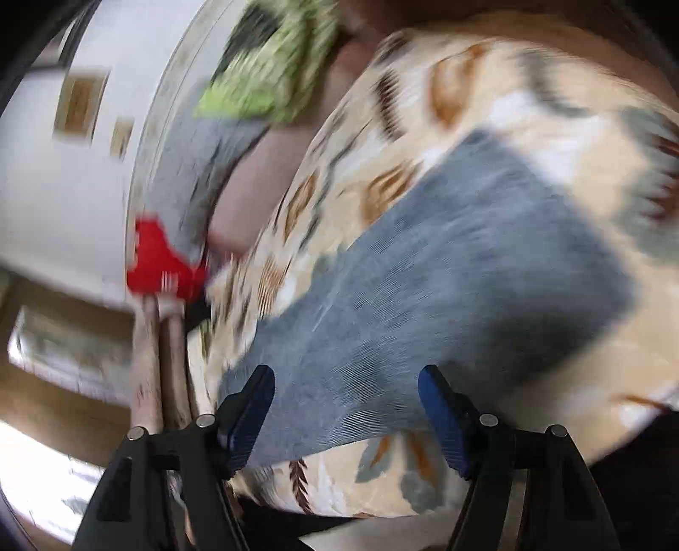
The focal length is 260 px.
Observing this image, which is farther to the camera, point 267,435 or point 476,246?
point 267,435

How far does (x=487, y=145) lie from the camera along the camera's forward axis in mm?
147

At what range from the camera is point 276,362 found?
346 mm

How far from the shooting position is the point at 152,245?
0.763 metres

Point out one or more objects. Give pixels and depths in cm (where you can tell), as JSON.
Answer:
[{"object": "jeans", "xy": [467, 271], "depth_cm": 14.9}, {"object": "blanket", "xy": [509, 85]}]

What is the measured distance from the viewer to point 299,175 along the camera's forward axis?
554mm

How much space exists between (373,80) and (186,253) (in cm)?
80.0

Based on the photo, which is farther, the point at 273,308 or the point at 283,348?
the point at 273,308

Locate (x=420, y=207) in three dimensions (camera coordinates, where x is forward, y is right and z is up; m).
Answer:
(0.192, 0.061, 0.072)

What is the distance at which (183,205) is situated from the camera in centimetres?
66.8

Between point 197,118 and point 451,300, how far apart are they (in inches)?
31.52

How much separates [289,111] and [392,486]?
0.680 meters

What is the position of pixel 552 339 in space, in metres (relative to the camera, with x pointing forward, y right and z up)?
(0.097, 0.103, -0.021)

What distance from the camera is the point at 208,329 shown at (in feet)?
2.751

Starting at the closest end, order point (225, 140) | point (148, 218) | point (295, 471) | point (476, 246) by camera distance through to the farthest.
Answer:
point (476, 246) < point (295, 471) < point (225, 140) < point (148, 218)

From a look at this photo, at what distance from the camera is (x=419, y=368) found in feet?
0.533

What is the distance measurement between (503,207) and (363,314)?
14.1cm

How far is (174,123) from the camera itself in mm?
586
